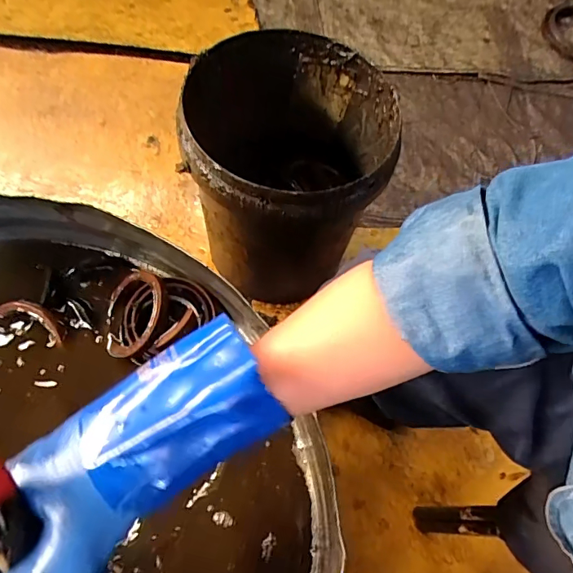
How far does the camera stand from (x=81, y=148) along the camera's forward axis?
0.928 meters

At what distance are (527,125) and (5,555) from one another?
108.2 centimetres

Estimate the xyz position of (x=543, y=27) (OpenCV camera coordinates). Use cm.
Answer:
(59.1, -59.6, 104.4)

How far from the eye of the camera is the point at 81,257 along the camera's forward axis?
0.497 meters

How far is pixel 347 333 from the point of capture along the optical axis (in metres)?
0.280

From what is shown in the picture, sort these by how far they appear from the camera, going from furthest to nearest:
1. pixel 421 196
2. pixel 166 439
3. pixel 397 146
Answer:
pixel 421 196
pixel 397 146
pixel 166 439

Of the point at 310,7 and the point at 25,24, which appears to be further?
the point at 25,24

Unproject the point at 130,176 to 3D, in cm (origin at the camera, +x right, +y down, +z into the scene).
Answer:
(-29.9, -21.1, 89.7)

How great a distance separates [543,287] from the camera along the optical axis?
232 mm

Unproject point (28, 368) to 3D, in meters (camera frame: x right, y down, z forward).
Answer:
(-0.247, 0.079, 0.449)

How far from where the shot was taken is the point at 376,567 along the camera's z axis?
0.650 metres

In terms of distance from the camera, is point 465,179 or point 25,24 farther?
point 25,24

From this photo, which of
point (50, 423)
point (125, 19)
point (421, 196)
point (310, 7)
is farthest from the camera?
point (125, 19)

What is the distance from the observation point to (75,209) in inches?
17.74

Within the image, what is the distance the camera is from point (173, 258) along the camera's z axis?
45.7cm

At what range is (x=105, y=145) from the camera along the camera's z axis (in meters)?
0.927

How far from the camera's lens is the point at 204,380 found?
10.63 inches

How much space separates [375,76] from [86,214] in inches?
15.54

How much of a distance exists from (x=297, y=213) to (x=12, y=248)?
12.25 inches

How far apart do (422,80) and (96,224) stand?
0.758 metres

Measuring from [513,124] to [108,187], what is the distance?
2.726 ft

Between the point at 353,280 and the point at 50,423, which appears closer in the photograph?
the point at 353,280

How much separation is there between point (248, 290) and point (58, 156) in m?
0.488
